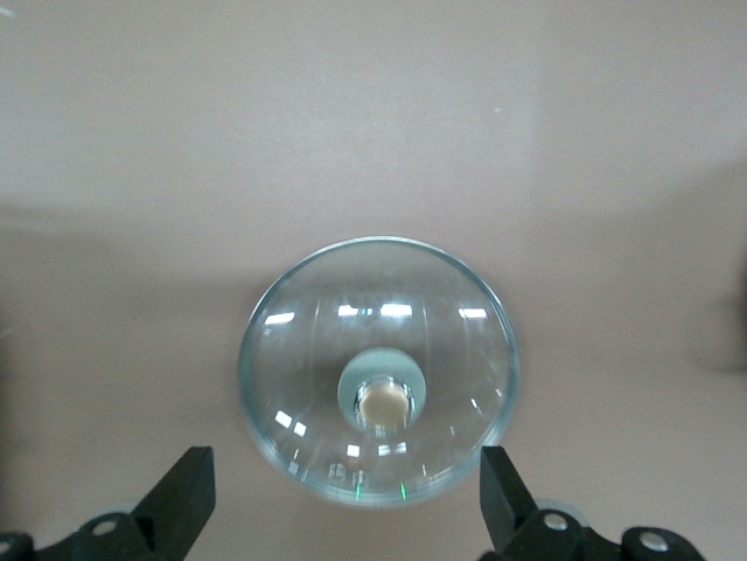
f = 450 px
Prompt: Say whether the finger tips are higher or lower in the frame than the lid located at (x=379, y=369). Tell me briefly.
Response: In the frame, the finger tips appear lower than the lid located at (x=379, y=369).

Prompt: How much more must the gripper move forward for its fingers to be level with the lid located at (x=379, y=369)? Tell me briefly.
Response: Approx. 0.191 m.

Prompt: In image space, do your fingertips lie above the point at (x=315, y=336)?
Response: No.

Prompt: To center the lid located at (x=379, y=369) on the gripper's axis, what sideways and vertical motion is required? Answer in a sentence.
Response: It's 0.012 m to the right and 0.021 m down.

